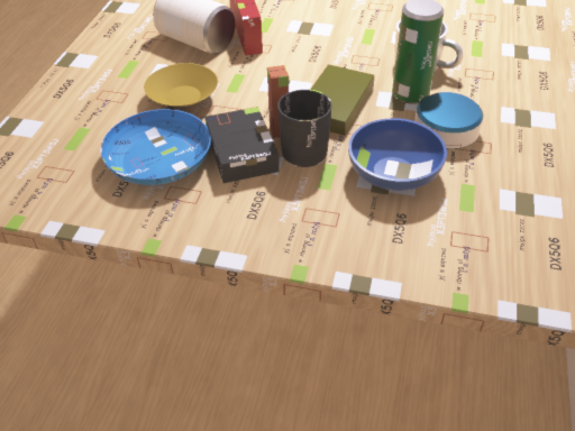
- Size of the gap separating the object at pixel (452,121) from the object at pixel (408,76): 21 mm
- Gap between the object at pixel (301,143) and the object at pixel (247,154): 11 mm
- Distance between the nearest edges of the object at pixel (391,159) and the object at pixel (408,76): 84 mm
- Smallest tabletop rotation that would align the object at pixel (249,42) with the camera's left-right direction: 77°
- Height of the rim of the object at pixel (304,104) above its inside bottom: 72 mm
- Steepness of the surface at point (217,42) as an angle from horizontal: 90°
